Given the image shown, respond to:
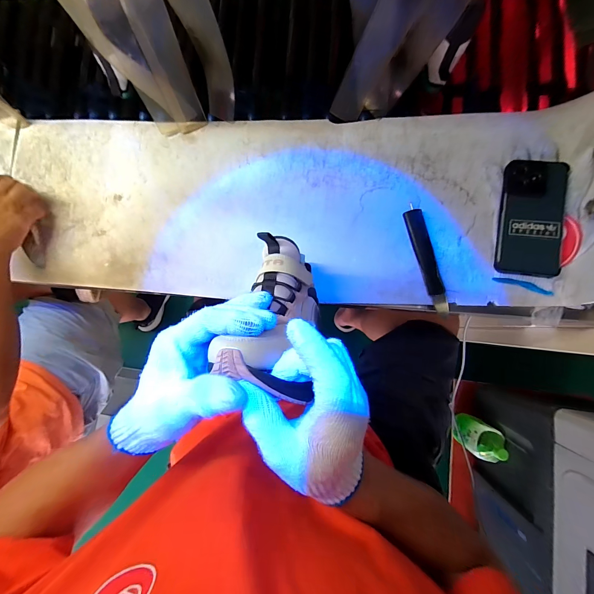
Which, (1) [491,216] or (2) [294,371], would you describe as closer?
(2) [294,371]

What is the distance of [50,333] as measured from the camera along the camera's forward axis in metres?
0.662

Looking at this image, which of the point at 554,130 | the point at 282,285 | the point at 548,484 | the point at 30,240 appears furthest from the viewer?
the point at 548,484

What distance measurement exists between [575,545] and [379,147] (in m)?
0.808

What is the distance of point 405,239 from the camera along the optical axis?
0.445 meters

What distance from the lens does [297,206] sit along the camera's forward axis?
1.539ft

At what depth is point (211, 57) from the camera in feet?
1.357

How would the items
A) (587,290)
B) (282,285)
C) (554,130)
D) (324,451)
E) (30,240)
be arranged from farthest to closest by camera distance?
(30,240) > (554,130) > (587,290) > (282,285) > (324,451)

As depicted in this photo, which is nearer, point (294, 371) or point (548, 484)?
point (294, 371)

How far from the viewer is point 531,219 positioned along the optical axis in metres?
0.410

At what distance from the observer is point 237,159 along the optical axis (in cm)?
48.5

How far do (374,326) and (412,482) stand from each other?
525 millimetres

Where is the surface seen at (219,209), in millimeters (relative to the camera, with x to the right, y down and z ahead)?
(-128, -144, 478)

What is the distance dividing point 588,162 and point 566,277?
0.525ft

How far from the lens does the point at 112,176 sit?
1.666 feet

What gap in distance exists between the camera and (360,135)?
1.525 ft

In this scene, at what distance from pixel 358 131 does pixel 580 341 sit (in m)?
0.486

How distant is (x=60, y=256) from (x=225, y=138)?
1.137 feet

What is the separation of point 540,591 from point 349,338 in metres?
0.759

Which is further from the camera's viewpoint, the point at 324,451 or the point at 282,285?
the point at 282,285

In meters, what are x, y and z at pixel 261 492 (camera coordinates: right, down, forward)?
(-0.034, 0.184, 0.274)

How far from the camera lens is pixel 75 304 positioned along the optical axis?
759mm

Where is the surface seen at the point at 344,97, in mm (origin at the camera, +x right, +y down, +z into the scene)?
(70, -296, 432)
